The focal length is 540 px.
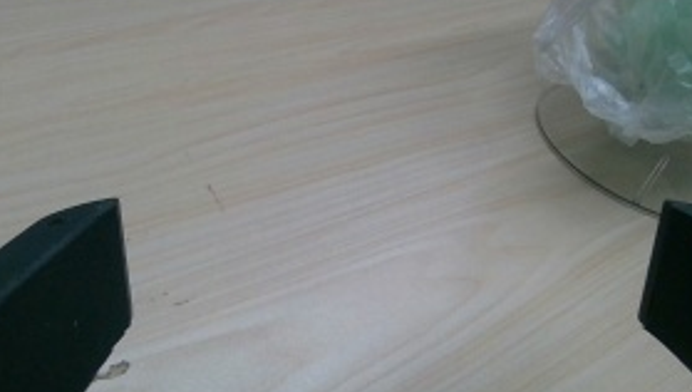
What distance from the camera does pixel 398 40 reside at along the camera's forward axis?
0.374m

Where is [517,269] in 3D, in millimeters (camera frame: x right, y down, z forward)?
(73, 31, 232)

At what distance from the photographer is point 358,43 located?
36.6cm

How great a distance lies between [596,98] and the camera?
10.14 inches

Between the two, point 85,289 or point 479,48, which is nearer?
point 85,289

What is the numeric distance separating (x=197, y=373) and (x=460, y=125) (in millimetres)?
196

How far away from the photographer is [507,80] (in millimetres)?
350

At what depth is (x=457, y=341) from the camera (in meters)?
0.203

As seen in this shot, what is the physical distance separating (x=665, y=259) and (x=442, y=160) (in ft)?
0.631

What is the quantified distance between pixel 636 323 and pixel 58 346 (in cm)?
21.5

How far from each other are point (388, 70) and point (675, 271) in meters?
0.270

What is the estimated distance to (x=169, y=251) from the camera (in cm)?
21.8

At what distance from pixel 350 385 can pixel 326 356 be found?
0.014 meters

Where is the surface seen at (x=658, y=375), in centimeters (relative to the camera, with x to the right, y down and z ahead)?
(11.5, 6.6, 20.1)

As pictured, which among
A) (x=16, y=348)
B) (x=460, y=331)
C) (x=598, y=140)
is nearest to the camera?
(x=16, y=348)

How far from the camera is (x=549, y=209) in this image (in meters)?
0.263

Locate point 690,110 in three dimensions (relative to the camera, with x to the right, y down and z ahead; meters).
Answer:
(0.153, -0.038, 0.239)

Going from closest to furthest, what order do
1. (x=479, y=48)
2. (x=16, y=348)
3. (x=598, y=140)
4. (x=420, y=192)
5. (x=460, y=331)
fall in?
1. (x=16, y=348)
2. (x=460, y=331)
3. (x=420, y=192)
4. (x=598, y=140)
5. (x=479, y=48)

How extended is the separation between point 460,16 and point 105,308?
0.389 meters

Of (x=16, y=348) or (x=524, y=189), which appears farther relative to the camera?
(x=524, y=189)

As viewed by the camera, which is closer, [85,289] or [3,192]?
[85,289]

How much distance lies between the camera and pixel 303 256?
0.224m

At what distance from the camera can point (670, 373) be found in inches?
7.96
